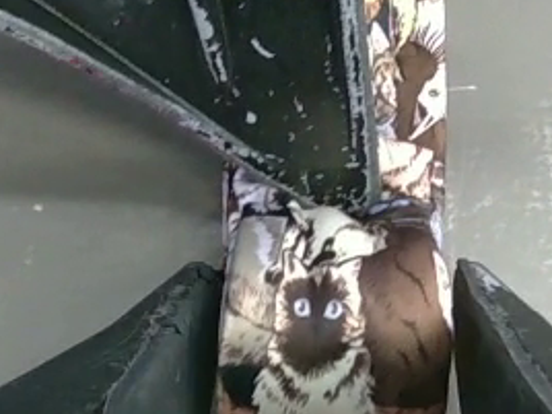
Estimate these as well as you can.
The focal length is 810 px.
In camera coordinates, the spot at (546, 351) has a depth of 3.9 inches.
The estimated depth of the spot at (365, 124) from the camera is 5.1 inches.
Looking through the camera, the spot at (347, 211) is about 5.5 inches away.
The depth at the spot at (114, 75) is 4.8 inches.
Comparing the spot at (52, 27) with the spot at (139, 165), the object at greater depth is the spot at (139, 165).
The z-distance from the camera to the spot at (87, 17) is 4.7 inches.
